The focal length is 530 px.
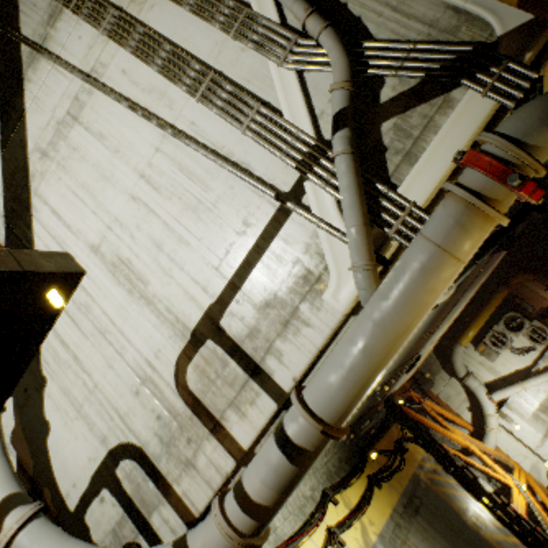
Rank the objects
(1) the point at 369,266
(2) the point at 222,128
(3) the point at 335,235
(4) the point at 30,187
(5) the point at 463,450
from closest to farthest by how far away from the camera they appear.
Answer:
(1) the point at 369,266 < (3) the point at 335,235 < (2) the point at 222,128 < (4) the point at 30,187 < (5) the point at 463,450

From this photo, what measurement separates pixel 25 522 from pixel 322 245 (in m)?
4.61

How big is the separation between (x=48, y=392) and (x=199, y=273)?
9.86 ft

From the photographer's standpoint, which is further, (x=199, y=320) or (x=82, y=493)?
(x=82, y=493)

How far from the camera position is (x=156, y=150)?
6.88 m

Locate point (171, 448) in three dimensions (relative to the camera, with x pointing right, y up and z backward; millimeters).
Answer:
(-1268, -2061, -6743)

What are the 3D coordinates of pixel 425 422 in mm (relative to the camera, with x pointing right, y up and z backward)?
(5151, -4906, -19666)

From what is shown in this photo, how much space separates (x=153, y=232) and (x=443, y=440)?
765 inches

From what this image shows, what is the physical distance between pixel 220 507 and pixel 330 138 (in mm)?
4067

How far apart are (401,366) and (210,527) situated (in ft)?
34.0

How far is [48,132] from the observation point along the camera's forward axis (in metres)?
7.74

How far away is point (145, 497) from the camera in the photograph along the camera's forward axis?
271 inches

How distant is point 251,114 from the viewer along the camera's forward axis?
611 cm

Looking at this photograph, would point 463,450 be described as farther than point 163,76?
Yes

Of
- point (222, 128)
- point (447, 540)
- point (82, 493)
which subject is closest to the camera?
point (222, 128)

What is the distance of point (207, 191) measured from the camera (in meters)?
6.54

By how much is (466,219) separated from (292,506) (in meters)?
7.73

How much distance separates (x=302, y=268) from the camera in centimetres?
603

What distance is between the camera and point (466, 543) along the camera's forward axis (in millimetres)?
13898

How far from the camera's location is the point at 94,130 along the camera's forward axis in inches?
289

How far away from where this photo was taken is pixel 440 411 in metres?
21.9

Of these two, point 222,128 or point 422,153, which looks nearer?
point 422,153

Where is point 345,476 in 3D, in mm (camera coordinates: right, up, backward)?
(1526, -4348, -12709)
